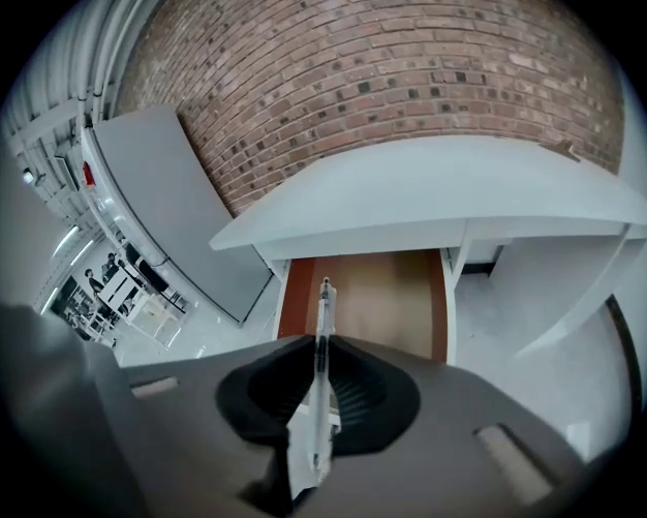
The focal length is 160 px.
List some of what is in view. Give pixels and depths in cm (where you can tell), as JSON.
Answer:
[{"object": "white worktop", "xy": [435, 191], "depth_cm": 13.6}, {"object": "open brown wooden drawer", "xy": [378, 288], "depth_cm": 32.4}, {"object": "dark core", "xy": [324, 304]}]

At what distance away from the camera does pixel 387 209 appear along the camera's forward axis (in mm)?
131

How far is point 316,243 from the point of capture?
0.710 feet

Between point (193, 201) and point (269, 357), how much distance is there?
1081 millimetres

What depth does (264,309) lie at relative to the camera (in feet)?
3.646

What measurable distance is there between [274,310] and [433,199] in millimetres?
1143

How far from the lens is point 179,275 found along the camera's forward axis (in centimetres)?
67.4

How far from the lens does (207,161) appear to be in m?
0.808

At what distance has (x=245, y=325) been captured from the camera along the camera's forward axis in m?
1.053

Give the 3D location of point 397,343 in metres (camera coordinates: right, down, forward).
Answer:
(0.144, 0.164, 0.266)

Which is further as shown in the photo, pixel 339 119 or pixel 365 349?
pixel 339 119

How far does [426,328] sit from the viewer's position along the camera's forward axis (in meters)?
0.257

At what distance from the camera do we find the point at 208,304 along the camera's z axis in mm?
838

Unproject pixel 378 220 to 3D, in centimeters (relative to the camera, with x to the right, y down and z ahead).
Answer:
(4.5, -3.1, 12.1)

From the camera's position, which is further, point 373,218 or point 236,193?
point 236,193

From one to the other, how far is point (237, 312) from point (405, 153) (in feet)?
4.125

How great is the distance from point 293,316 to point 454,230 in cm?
30.7

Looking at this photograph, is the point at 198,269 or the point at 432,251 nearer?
the point at 432,251
